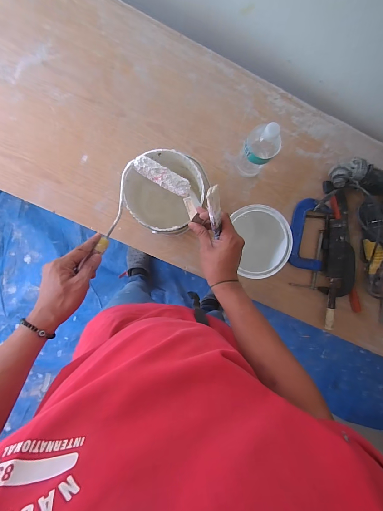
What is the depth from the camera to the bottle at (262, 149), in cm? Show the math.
Opposite edges: (280, 126), (237, 169)
True size across the line of sight: about 14.9 cm
Apparent size = sqrt((280 - 237)^2 + (169 - 126)^2) = 61 px
Focal length: about 270 px
Depth = focal length * true size / apparent size = 270 * 14.9 / 61 = 66.0 cm
